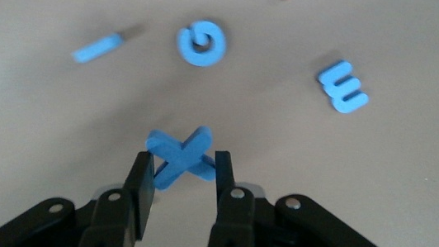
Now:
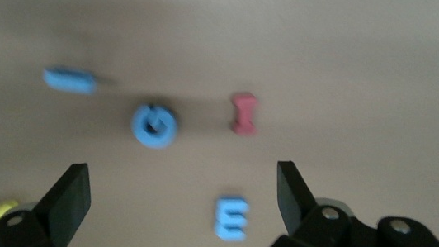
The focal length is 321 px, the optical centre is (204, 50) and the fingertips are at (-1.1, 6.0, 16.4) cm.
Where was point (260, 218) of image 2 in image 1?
[368, 70]
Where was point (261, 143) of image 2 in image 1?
out of view
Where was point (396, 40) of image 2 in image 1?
out of view
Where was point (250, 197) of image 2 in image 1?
[348, 54]
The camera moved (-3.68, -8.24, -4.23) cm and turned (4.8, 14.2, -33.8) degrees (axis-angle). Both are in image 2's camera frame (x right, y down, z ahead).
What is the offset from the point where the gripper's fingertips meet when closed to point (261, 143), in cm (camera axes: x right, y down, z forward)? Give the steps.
Same point in image 1: out of view, so can't triangulate
Estimated depth ≈ 26.5 cm
Right of the camera = (x − centre x) × depth / focal length = (261 − 204) × 26.5 / 321 = 4.7 cm
Down from the camera = (y − centre y) × depth / focal length = (143 − 50) × 26.5 / 321 = 7.7 cm
Offset = (right, down, depth) − fingertips = (4.7, 7.7, 26.5) − (-1.1, 6.0, 16.4) = (5.8, 1.7, 10.1) cm
Between the fingers? no
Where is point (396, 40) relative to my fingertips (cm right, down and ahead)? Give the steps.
Same point in image 1: out of view, so can't triangulate
Estimated depth ≈ 26.4 cm
Right of the camera ≈ 16.0 cm
Down from the camera ≈ -0.8 cm
Offset = (right, down, depth) − fingertips = (16.0, -0.8, 26.4) − (-1.1, 6.0, 16.4) = (17.1, -6.8, 10.0) cm
Between the fingers? no
